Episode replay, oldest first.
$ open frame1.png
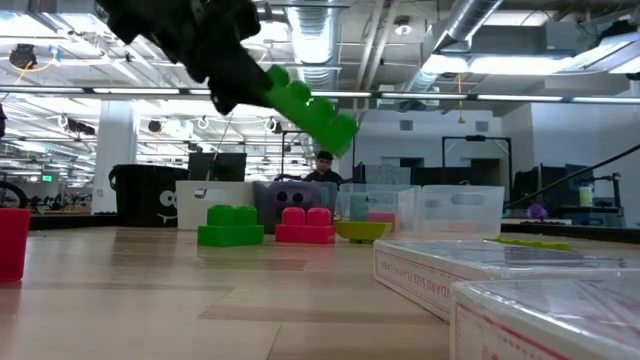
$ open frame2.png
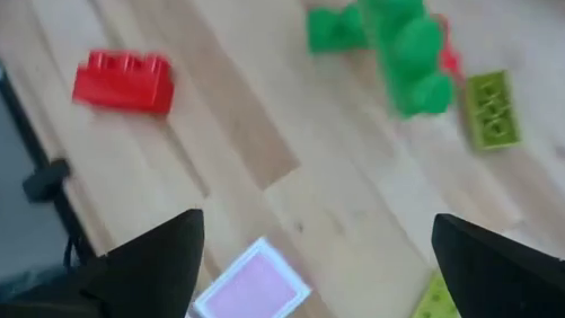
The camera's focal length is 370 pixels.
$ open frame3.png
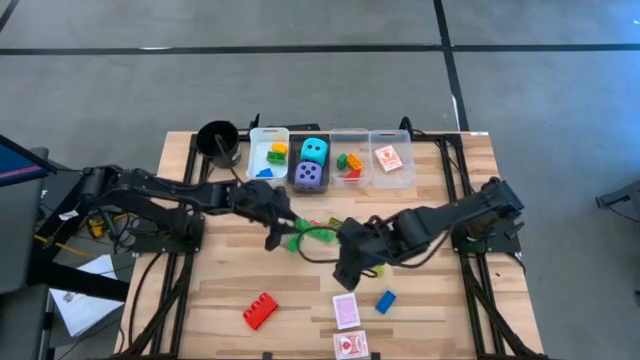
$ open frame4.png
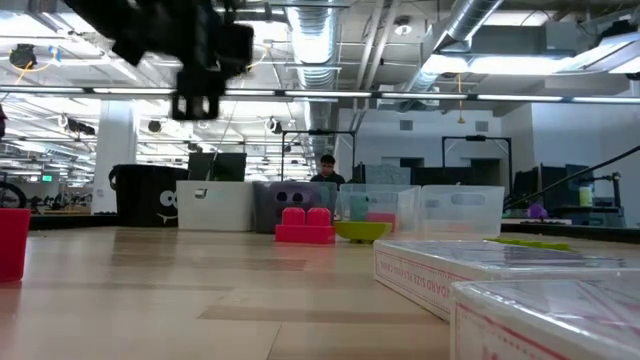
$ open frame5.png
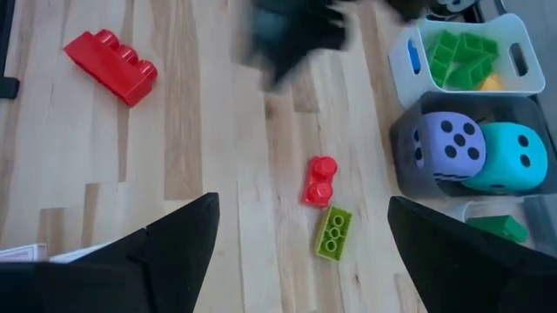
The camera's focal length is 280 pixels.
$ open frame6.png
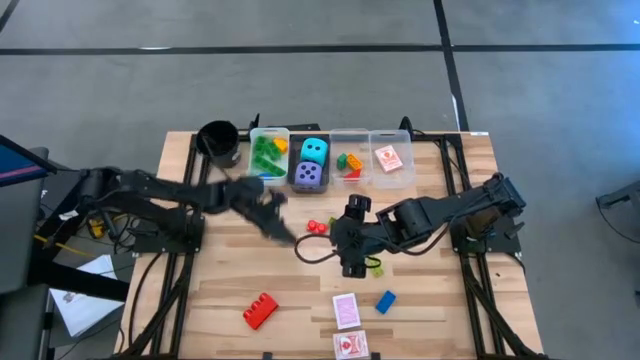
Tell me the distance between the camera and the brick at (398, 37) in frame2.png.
In camera coordinates, the brick at (398, 37) in frame2.png has a depth of 19.8 centimeters.
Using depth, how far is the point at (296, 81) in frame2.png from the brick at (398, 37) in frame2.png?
From the point at (296, 81) in frame2.png to the brick at (398, 37) in frame2.png it is 17.0 centimeters.
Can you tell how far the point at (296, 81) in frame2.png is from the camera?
Seen from the camera, the point at (296, 81) in frame2.png lies at a depth of 36.0 centimeters.
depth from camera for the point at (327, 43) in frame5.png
The point at (327, 43) in frame5.png is at a depth of 23.2 centimeters.
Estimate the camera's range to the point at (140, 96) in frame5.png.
The scene depth at the point at (140, 96) in frame5.png is 36.4 centimeters.
